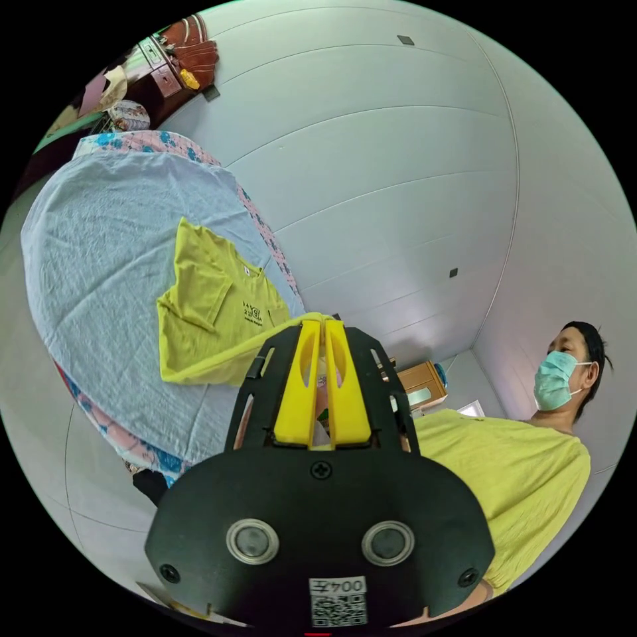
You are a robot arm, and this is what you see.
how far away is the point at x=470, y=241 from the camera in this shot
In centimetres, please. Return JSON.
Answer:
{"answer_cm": 183.8}
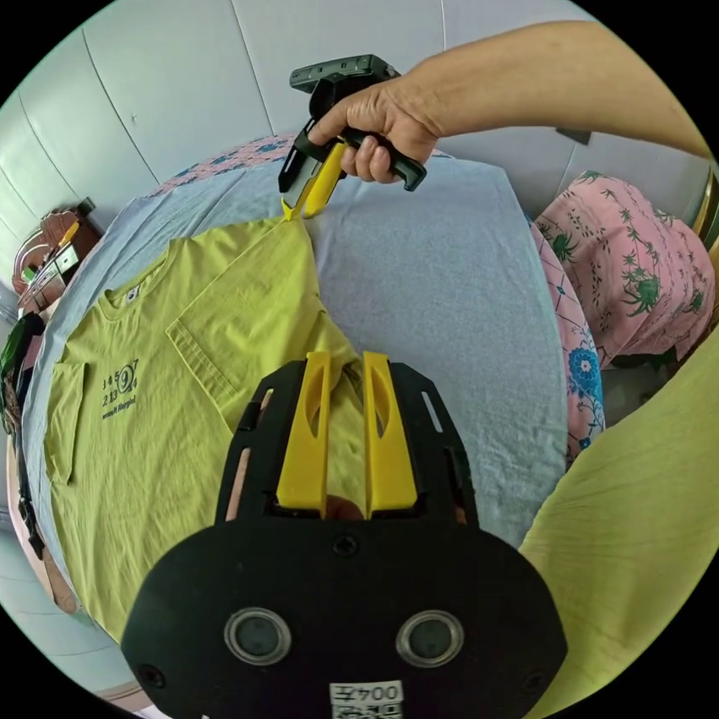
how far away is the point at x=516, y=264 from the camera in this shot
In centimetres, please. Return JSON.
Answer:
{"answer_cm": 33.7}
